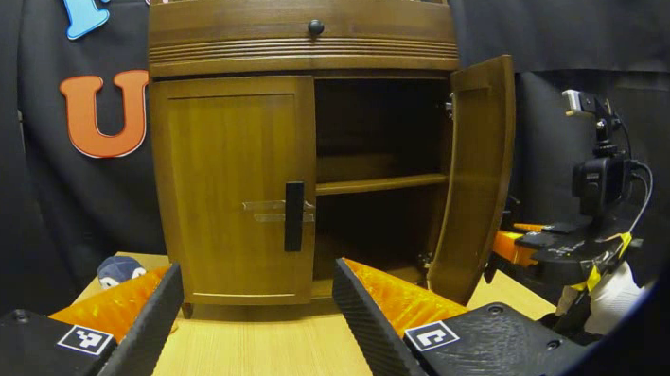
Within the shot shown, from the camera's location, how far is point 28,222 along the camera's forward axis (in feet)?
1.78

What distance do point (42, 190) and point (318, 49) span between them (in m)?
0.94

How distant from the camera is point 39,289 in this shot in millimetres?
556

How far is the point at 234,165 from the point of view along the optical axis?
1.516 feet

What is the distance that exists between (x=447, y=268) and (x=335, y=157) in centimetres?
42.1

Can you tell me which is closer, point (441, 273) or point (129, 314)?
point (129, 314)

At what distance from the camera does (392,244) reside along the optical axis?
840 millimetres

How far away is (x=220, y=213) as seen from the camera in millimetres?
487

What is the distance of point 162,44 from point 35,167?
2.326 ft

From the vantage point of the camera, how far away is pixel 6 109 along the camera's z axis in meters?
0.43

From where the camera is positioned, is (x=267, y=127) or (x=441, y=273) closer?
(x=267, y=127)

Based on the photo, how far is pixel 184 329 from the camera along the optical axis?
554mm

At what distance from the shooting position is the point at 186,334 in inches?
21.14

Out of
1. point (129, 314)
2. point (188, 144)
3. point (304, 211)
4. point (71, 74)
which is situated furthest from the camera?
point (71, 74)

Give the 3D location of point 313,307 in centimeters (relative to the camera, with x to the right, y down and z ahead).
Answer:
(-3.5, 33.4, 69.3)

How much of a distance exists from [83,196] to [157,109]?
619mm

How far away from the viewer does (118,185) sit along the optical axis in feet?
2.47

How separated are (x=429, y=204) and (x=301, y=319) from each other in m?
0.40

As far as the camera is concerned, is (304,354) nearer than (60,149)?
Yes

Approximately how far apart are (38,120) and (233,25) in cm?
74.9

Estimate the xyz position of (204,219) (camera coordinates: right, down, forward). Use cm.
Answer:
(-21.9, 6.9, 48.6)

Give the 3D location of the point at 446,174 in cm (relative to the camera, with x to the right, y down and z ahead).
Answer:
(21.7, -2.1, 56.2)

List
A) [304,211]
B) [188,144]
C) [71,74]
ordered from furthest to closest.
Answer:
[71,74], [304,211], [188,144]
